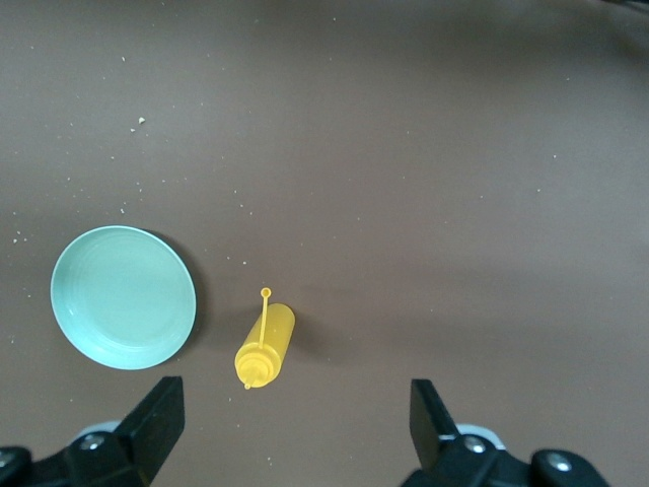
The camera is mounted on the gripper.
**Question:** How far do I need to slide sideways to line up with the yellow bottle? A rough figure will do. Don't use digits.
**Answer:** Left: five centimetres

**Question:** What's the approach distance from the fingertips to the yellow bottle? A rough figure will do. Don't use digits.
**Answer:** Twenty-three centimetres

